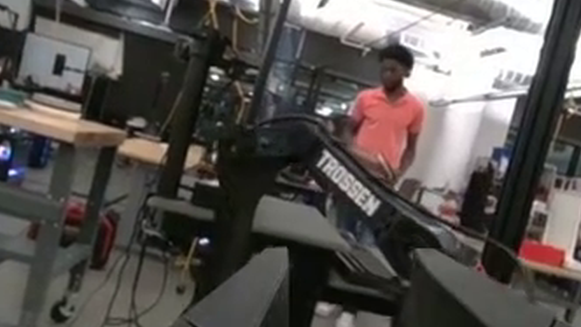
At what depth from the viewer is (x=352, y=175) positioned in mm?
623

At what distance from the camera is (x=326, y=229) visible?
1493 millimetres

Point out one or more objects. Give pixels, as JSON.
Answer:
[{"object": "orange shirt", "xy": [387, 128]}]

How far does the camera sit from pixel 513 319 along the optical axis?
0.07 meters

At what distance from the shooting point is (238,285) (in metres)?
0.09

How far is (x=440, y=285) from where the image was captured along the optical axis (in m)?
0.09

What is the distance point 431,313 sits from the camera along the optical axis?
93 mm

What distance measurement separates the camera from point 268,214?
4.813 ft
